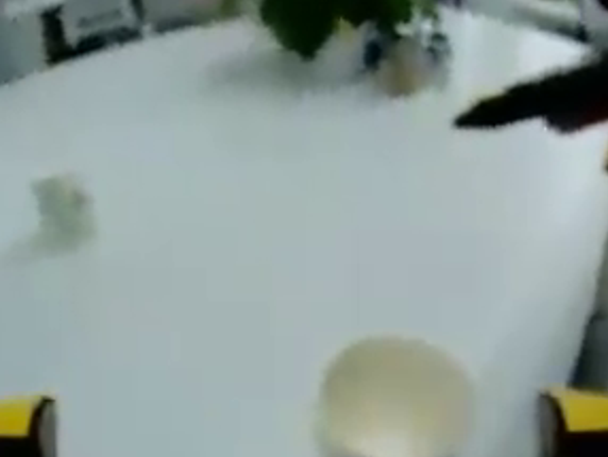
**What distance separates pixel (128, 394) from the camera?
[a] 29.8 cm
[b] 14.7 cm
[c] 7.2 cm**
a

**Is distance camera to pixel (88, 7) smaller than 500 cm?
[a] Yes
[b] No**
a

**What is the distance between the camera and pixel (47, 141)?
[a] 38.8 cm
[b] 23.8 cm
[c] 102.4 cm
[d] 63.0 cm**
d

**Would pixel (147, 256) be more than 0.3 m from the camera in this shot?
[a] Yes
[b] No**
a

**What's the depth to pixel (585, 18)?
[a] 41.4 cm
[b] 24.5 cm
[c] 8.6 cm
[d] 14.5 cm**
b

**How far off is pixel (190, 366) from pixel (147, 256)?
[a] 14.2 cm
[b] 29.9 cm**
a

